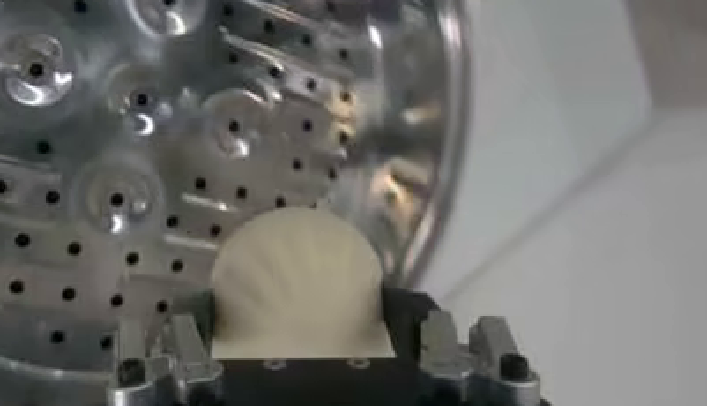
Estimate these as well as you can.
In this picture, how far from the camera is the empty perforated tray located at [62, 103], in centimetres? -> 26 cm
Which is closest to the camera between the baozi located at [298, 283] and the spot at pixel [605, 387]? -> the baozi located at [298, 283]
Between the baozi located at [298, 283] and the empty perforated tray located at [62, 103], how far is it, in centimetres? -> 15 cm
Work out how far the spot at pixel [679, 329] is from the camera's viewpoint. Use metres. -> 0.51 m
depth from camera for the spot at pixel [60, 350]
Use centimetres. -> 28 cm
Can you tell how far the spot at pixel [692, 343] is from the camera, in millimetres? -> 496 mm
